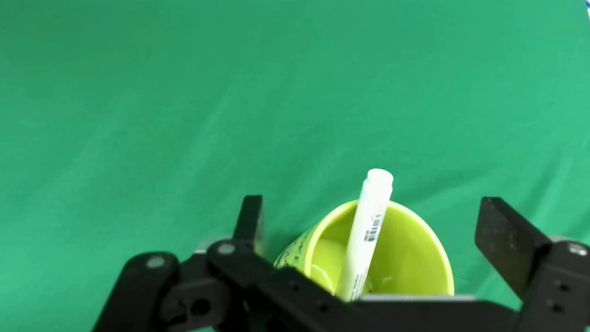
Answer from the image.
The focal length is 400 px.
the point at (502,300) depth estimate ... 335 mm
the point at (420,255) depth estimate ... 238 mm
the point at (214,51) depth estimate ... 353 mm
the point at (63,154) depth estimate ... 286 mm
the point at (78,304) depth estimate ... 255 mm
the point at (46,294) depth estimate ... 252 mm
